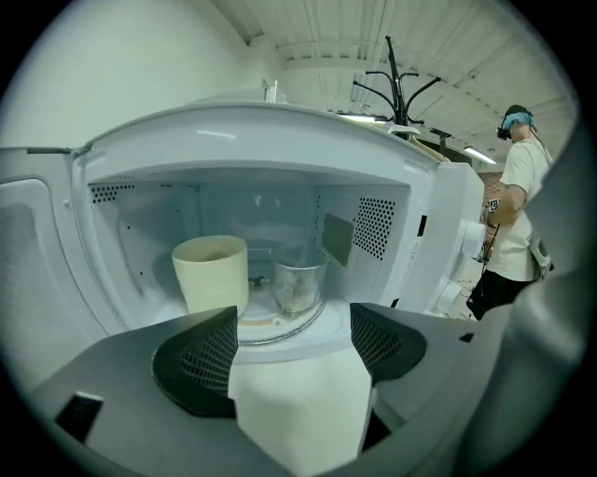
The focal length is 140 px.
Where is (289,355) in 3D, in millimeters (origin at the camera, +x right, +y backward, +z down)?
(-5, -128, 137)

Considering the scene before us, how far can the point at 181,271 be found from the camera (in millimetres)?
115

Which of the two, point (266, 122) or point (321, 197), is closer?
point (266, 122)

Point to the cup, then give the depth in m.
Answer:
(212, 273), 0.117 m

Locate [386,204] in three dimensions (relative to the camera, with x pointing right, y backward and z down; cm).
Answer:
(9.7, -13.0, -3.1)

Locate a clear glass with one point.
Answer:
(299,277)

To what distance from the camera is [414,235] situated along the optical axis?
0.379 feet

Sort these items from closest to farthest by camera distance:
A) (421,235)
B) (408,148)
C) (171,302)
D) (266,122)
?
(266,122) < (408,148) < (421,235) < (171,302)

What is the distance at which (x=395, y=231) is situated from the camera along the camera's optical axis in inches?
4.71

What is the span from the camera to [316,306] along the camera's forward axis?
0.584 ft

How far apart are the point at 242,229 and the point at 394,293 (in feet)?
1.035

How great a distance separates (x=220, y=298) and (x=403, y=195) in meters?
0.205

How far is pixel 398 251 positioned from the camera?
0.118m

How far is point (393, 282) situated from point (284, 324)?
0.131 m

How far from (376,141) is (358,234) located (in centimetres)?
12.2

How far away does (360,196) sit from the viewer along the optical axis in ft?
0.573

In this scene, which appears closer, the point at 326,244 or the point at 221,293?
the point at 221,293

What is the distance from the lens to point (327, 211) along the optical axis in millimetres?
279

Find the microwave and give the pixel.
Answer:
[438,215]

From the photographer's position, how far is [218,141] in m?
0.064
